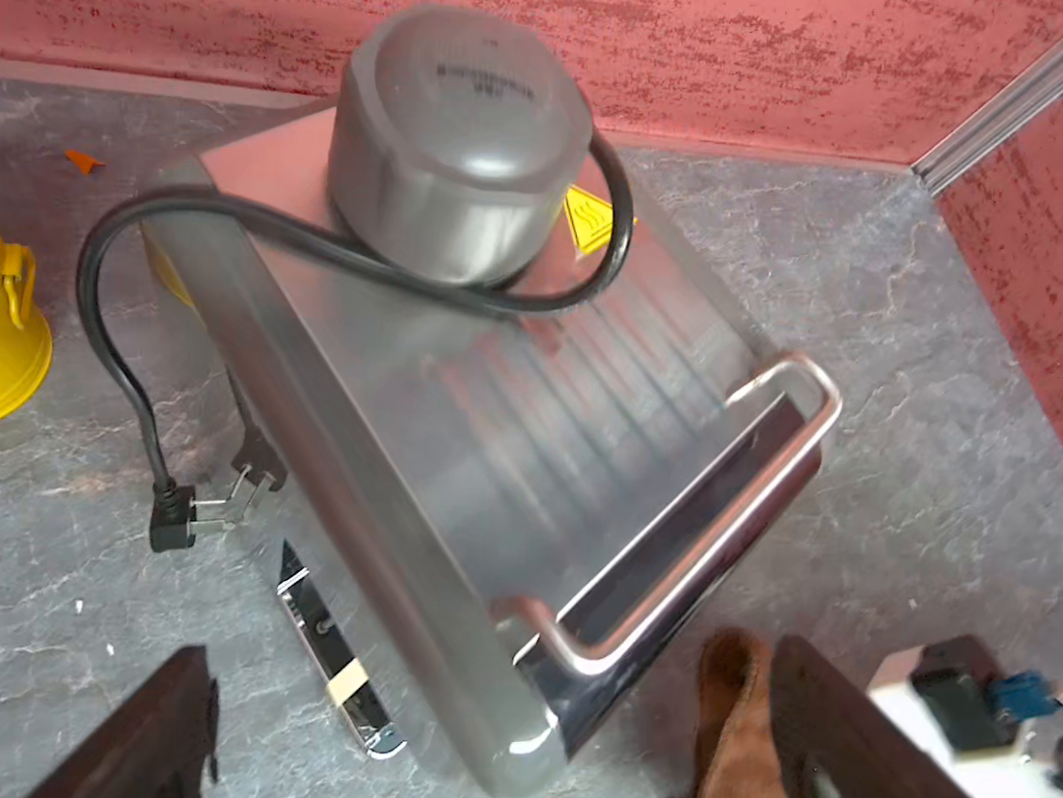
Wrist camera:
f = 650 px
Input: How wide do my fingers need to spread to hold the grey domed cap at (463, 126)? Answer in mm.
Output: To grasp the grey domed cap at (463, 126), the gripper must open about 66 millimetres.
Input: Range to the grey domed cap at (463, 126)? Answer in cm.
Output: The grey domed cap at (463, 126) sits 17.0 centimetres from the camera.
